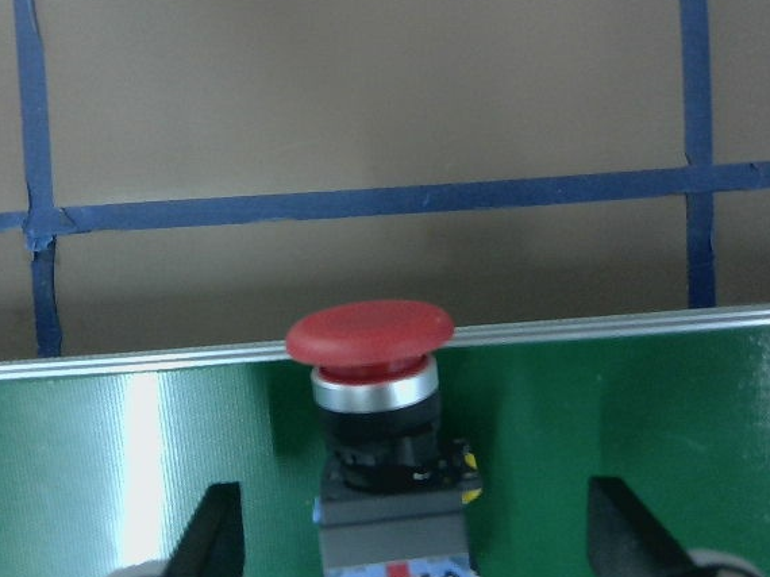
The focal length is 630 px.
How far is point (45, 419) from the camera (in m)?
0.171
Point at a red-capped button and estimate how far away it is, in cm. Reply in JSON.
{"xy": [370, 354], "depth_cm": 14.3}
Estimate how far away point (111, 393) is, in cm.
17.0
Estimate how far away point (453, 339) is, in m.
0.168
